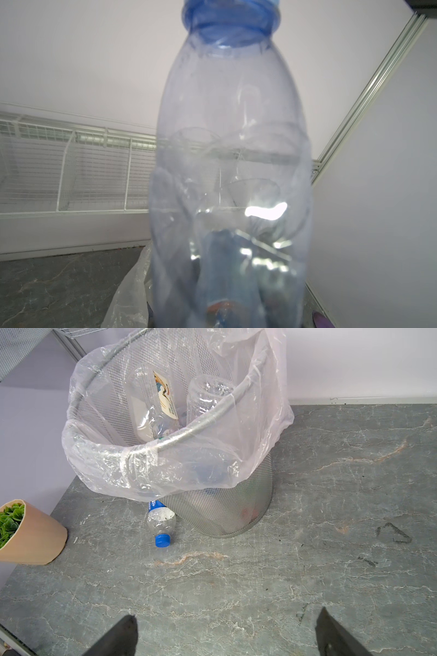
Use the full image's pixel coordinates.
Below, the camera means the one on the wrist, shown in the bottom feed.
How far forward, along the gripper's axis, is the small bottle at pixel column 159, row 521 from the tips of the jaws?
32.8 centimeters or so.

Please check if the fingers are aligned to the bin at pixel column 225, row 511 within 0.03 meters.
No

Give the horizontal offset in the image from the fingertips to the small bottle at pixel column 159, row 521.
Approximately 13.7 centimeters left.

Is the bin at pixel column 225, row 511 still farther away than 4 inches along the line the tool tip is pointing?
Yes

